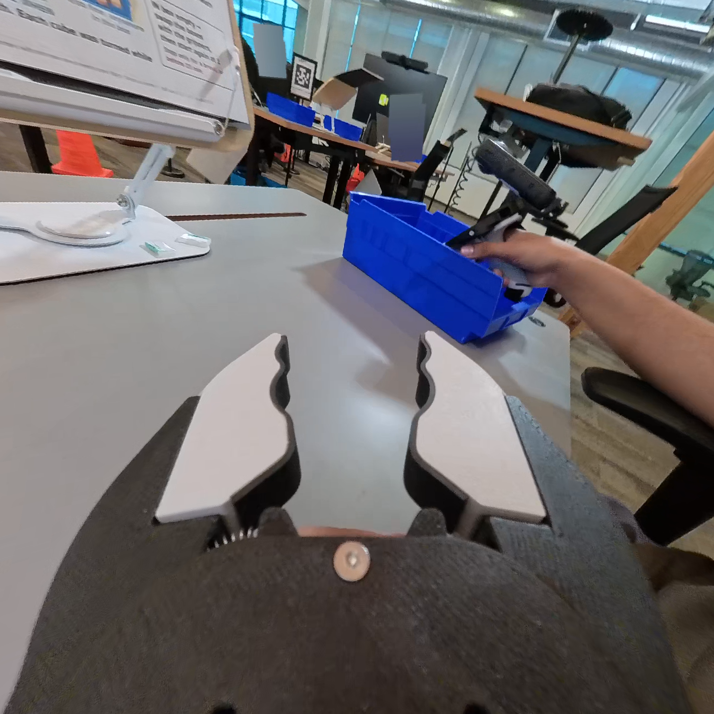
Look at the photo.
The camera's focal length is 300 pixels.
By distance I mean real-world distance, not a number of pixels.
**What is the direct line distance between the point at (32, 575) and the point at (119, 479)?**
12.2 cm

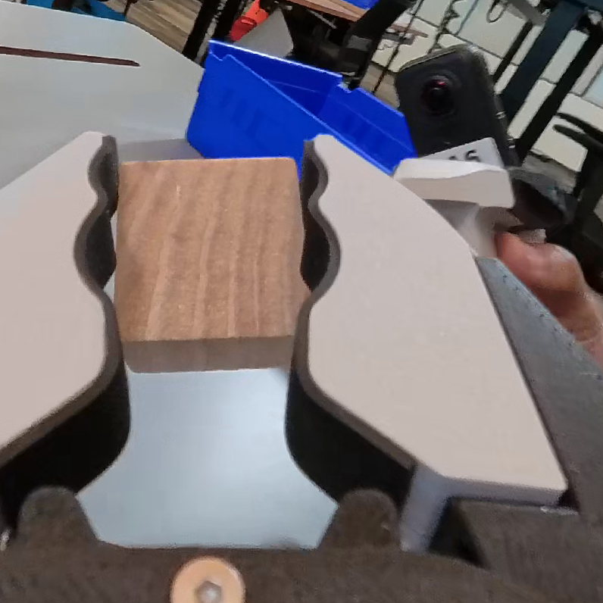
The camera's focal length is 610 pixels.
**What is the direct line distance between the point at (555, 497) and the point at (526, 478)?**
0.3 cm

